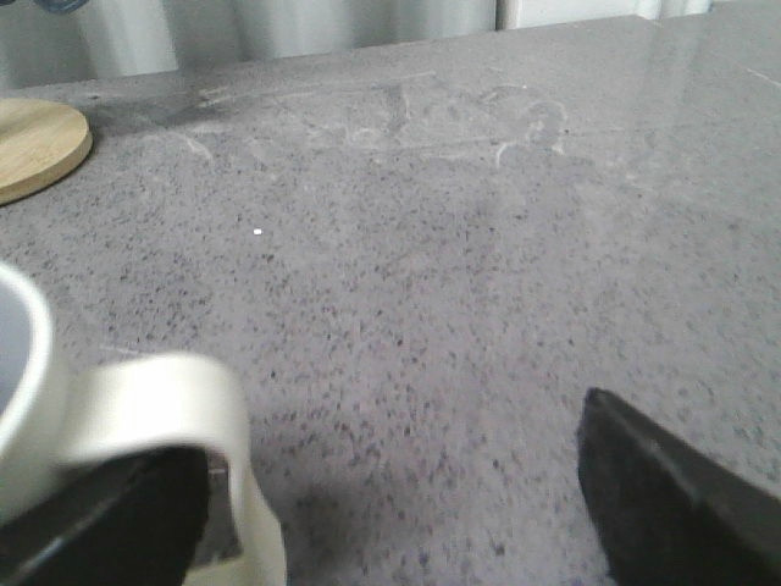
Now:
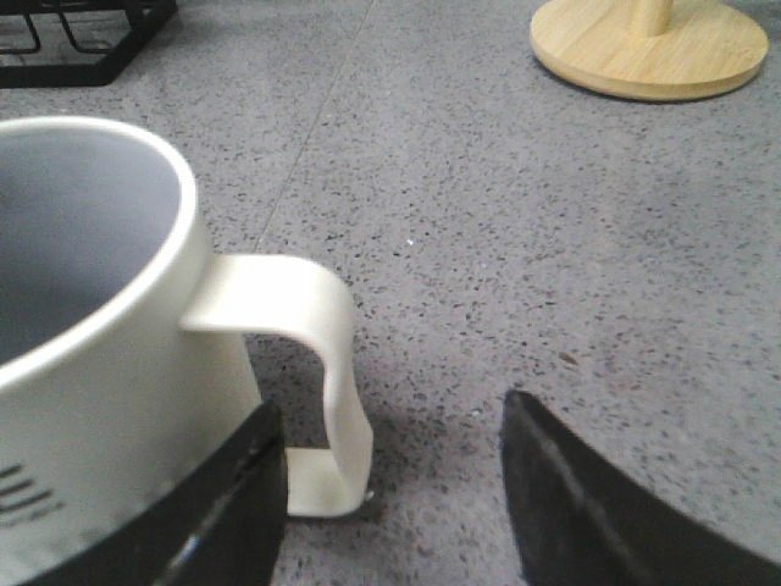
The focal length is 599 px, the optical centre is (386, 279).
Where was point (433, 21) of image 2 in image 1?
out of view
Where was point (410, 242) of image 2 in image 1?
out of view
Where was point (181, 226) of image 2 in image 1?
moved
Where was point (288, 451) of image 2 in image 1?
on the gripper
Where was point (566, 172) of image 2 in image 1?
out of view
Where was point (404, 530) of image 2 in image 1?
out of view
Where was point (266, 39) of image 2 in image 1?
out of view
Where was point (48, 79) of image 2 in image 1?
out of view
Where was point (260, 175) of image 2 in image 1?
out of view
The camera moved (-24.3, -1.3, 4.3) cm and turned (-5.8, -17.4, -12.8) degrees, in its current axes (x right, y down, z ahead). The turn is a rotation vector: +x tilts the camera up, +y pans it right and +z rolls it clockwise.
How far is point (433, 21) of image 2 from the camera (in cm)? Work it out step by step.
Match in image 1: out of view, so can't triangulate
Estimated depth ≈ 40.4 cm
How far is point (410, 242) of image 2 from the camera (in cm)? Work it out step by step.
Match in image 1: out of view, so can't triangulate
Estimated depth ≈ 23.9 cm
